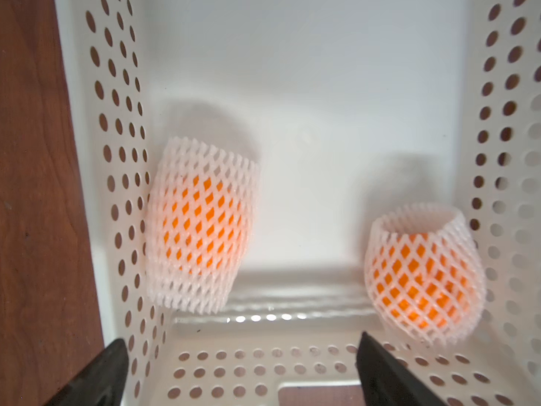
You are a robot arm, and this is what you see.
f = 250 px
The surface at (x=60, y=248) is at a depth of 19.5 cm.
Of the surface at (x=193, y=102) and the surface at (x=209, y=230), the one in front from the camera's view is the surface at (x=209, y=230).
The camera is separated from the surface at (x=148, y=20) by 17.4 cm.
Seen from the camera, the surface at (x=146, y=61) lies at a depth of 17.6 cm.
